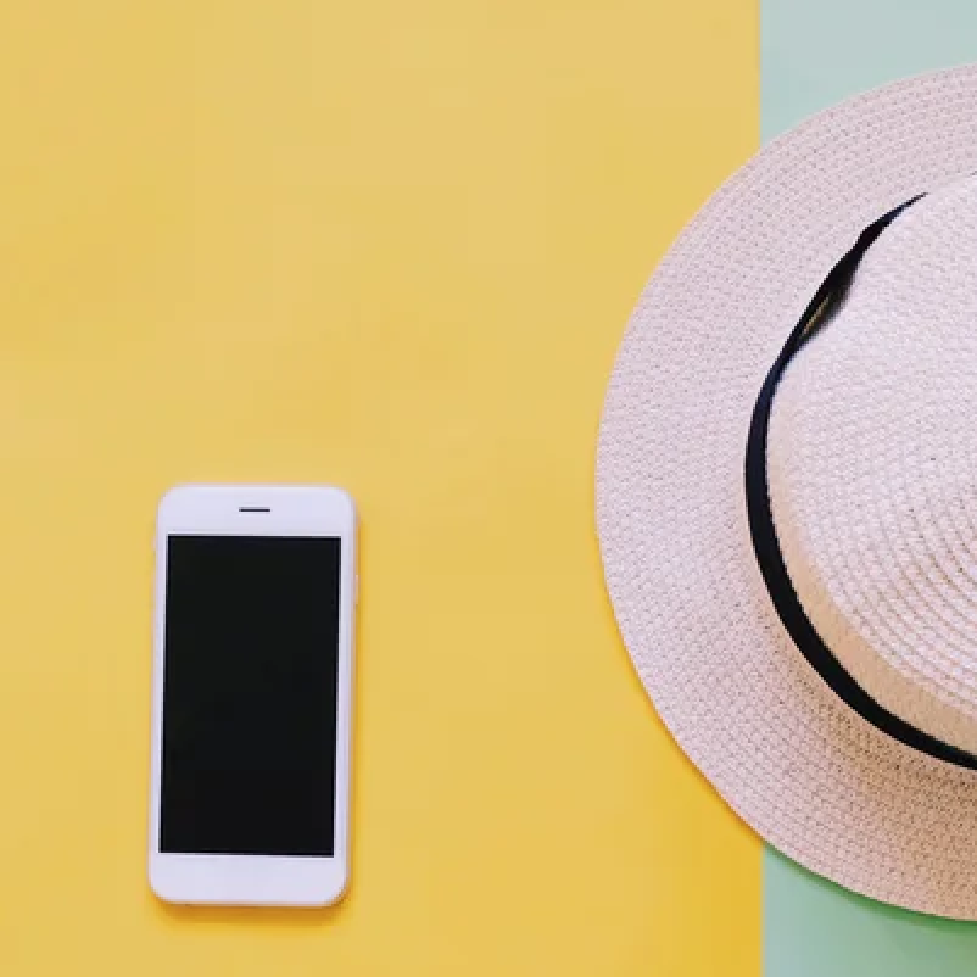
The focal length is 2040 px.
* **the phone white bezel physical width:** 65 mm
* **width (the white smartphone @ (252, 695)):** 65 mm
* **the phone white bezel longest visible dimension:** 139 mm
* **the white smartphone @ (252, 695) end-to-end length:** 137 mm
